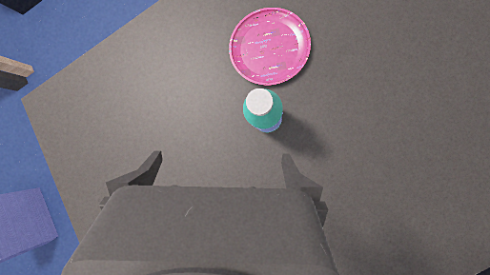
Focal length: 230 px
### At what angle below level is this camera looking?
81°.

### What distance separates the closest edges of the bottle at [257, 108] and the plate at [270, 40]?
3.1 centimetres.

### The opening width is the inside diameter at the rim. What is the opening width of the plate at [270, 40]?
13.9 centimetres.

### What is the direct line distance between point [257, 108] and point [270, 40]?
22.1 centimetres.

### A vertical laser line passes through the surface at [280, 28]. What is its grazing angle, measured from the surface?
89°.

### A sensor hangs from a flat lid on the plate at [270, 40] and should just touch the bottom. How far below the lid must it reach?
1.1 centimetres.

